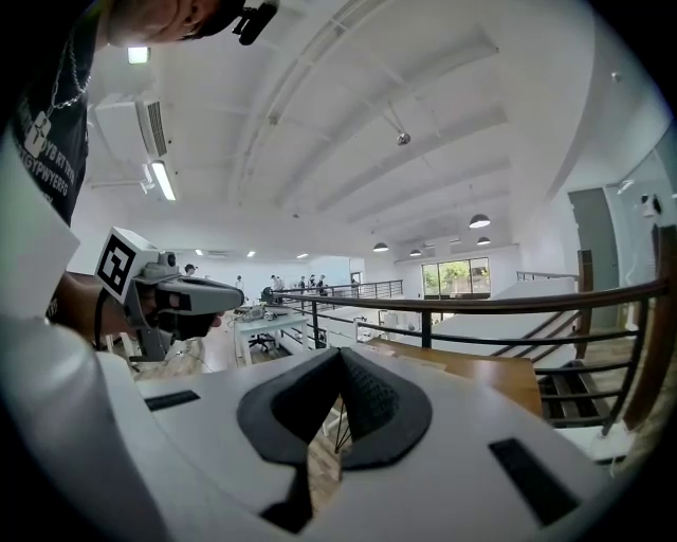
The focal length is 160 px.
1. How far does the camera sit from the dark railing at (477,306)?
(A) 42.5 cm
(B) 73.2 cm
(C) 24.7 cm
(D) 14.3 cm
B
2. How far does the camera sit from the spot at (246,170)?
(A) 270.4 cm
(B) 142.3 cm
A
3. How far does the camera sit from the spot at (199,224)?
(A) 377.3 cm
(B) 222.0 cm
A
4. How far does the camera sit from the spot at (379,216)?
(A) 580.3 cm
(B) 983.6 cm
A
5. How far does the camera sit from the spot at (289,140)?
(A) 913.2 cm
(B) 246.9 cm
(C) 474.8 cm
B
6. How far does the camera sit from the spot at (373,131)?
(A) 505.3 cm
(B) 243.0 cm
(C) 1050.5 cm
B
